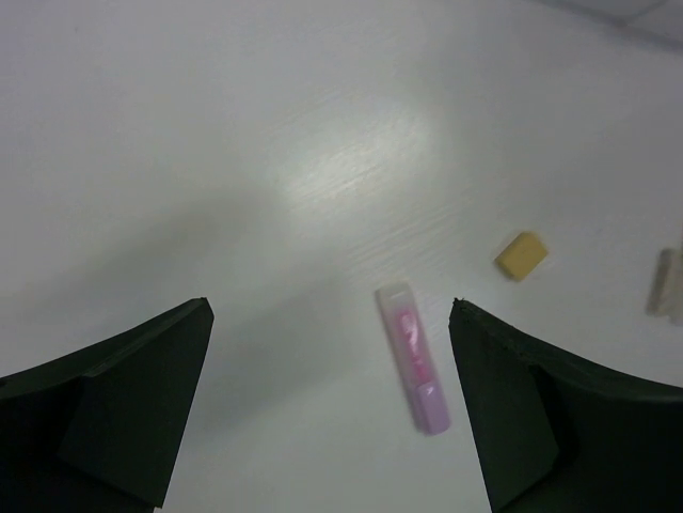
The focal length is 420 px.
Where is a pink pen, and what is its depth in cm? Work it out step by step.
Location: (395, 298)
Edge pixels: (391, 285), (436, 433)
Span in the image = √((436 − 391)² + (433 − 285)²) = 155 px
Physical span ≈ 11.8 cm
Depth = focal length × physical span ÷ span in the image = 420 × 11.8 ÷ 155 = 32.0 cm
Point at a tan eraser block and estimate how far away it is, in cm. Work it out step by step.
Location: (525, 251)
Edge pixels: (506, 272), (538, 240)
Span in the image = √((538 − 506)² + (272 − 240)²) = 45 px
Physical span ≈ 3.4 cm
Depth = focal length × physical span ÷ span in the image = 420 × 3.4 ÷ 45 = 31.7 cm
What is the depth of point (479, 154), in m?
0.30
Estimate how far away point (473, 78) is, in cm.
29.5
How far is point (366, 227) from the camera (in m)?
0.29
